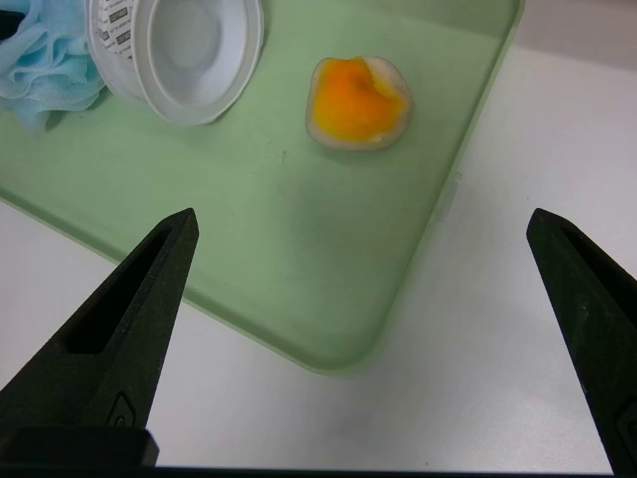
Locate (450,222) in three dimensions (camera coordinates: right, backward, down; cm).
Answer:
(7.7, -25.1, -1.0)

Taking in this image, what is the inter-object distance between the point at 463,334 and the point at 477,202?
7.6 centimetres

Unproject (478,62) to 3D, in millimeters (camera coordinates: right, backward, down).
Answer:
(98, -260, -108)

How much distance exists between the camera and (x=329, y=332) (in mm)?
259

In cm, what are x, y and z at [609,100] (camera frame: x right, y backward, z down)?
(16.3, -23.7, -7.7)

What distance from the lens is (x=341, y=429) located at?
248mm

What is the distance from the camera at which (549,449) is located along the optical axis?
8.50 inches

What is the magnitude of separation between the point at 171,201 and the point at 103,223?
0.060 metres

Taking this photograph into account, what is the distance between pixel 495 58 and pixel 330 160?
118 mm

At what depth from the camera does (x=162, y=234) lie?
0.353ft

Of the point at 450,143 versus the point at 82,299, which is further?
the point at 82,299

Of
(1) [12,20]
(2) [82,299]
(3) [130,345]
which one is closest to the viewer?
(3) [130,345]

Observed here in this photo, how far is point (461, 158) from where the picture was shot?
255mm

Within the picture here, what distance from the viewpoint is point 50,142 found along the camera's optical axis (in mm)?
353

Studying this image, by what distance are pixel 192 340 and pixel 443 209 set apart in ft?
0.597

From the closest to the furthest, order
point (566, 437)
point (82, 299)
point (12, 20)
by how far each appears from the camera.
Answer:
point (566, 437)
point (12, 20)
point (82, 299)

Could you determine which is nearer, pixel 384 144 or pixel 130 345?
pixel 130 345

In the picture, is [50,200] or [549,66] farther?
[50,200]

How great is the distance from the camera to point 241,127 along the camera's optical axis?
301mm

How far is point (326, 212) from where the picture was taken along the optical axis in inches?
10.72

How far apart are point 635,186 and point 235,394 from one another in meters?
0.259

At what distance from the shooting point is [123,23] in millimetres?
224

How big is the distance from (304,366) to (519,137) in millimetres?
184
